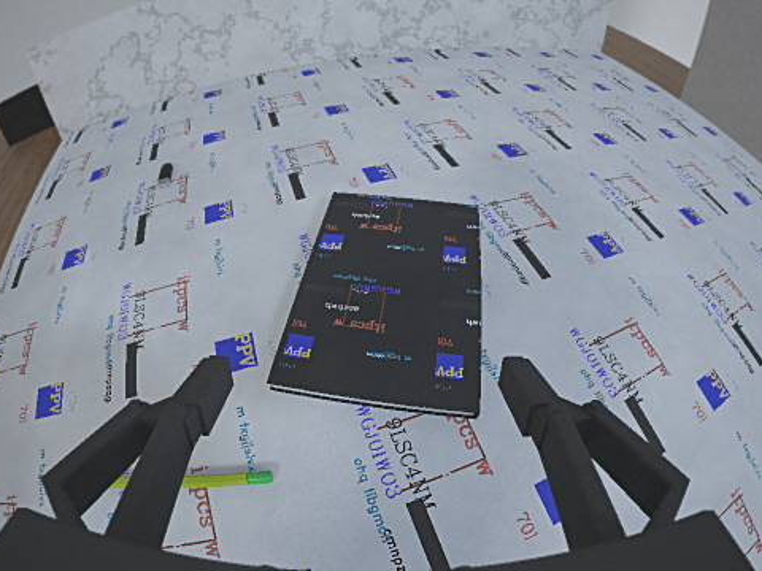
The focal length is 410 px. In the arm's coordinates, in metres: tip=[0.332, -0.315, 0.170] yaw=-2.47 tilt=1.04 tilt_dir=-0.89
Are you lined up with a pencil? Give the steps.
Pencil: at (215, 479)
Spot straight below the gripper: (370, 444)
Offset right in the image ≈ -0.088 m
Offset up in the image ≈ -0.027 m
Image right, in the arm's axes = (cos(yaw), sin(yaw)) = (cos(-2.47), sin(-2.47)) = (-0.783, -0.622)
Image up, in the arm's axes = (-sin(yaw), cos(yaw)) = (0.622, -0.783)
Move = offset right × image right + offset up × image up = -0.088 × (-0.783, -0.622) + (-0.027) × (0.622, -0.783) = (0.052, 0.076) m
Target = tip + move = (0.332, -0.315) + (0.052, 0.076) = (0.384, -0.239) m
Distance to move = √(0.052² + 0.076²) = 0.092 m
Lined up (within 0.02 m)? 0.092 ≥ 0.02, so no
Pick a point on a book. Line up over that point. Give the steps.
Book: at (389, 308)
Spot straight below the gripper: (370, 444)
Offset right in the image ≈ 0.014 m
Offset up in the image ≈ 0.091 m
Image right, in the arm's axes = (cos(yaw), sin(yaw)) = (cos(-2.47), sin(-2.47)) = (-0.783, -0.622)
Image up, in the arm's axes = (-sin(yaw), cos(yaw)) = (0.622, -0.783)
Move = offset right × image right + offset up × image up = 0.014 × (-0.783, -0.622) + 0.091 × (0.622, -0.783) = (0.046, -0.080) m
Target = tip + move = (0.332, -0.315) + (0.046, -0.080) = (0.378, -0.395) m
Distance to move = √(0.046² + (-0.080)²) = 0.092 m
Lined up to begin with (within 0.02 m)? 0.092 ≥ 0.02, so no
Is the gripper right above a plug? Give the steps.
Plug: at (165, 175)
Spot straight below the gripper: (370, 444)
Offset right in the image ≈ -0.219 m
Offset up in the image ≈ 0.274 m
Image right, in the arm's axes = (cos(yaw), sin(yaw)) = (cos(-2.47), sin(-2.47)) = (-0.783, -0.622)
Image up, in the arm's axes = (-sin(yaw), cos(yaw)) = (0.622, -0.783)
Move = offset right × image right + offset up × image up = -0.219 × (-0.783, -0.622) + 0.274 × (0.622, -0.783) = (0.342, -0.078) m
Target = tip + move = (0.332, -0.315) + (0.342, -0.078) = (0.674, -0.393) m
Distance to move = √(0.342² + (-0.078)²) = 0.351 m
Lined up (within 0.02 m)? 0.351 ≥ 0.02, so no
